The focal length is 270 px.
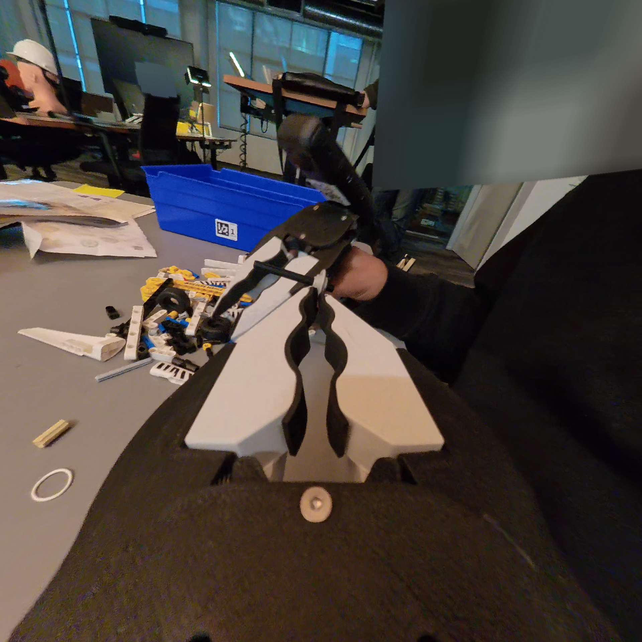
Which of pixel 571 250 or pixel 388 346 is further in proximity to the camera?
pixel 571 250

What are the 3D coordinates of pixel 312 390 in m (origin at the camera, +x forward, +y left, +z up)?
(0.248, 0.008, -0.064)

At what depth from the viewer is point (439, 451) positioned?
6.4cm

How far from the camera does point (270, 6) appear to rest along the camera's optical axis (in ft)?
14.84

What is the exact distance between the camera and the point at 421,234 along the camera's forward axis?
4.36 m

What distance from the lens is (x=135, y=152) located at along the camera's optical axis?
2479mm

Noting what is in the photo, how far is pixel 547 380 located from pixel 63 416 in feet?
1.15

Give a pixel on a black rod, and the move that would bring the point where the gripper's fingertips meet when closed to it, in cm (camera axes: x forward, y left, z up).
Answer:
(288, 273), offset (3.1, 2.2, 1.8)

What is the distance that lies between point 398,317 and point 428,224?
4.71 m

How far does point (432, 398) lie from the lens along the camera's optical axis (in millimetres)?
76

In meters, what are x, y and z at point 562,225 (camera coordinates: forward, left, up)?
(0.235, -0.210, 0.083)

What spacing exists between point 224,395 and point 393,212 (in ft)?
7.37

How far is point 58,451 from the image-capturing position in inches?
6.55

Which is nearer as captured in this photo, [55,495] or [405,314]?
[55,495]

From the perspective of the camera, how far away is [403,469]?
60 mm

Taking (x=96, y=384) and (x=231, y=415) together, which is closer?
(x=231, y=415)

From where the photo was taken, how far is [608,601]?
0.14m

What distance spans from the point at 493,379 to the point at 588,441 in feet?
0.27
